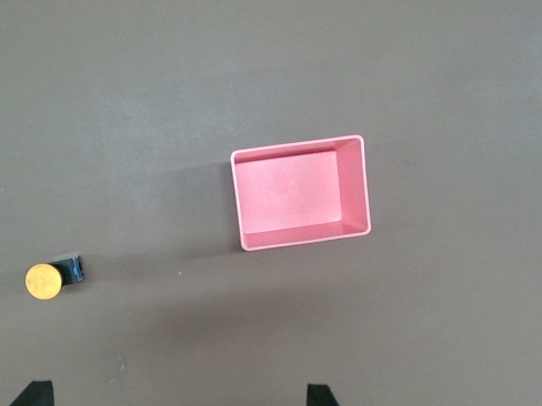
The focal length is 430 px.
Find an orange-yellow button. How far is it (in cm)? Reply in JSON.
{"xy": [43, 281], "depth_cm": 45.4}
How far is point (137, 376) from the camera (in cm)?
55.1
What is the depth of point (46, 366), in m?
0.55
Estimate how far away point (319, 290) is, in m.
0.55
